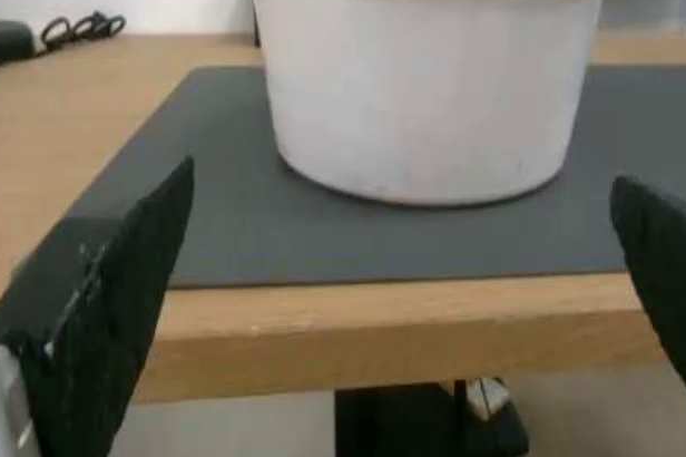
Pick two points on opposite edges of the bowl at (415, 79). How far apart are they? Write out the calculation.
Real span ~ 18.6 cm
Edges: (265, 78), (583, 82)
Span in pixels = sqrt((583 - 265)**2 + (82 - 78)**2) = 318 px
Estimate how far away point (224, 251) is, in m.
0.266
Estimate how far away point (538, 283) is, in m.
0.249
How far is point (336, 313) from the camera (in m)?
0.232
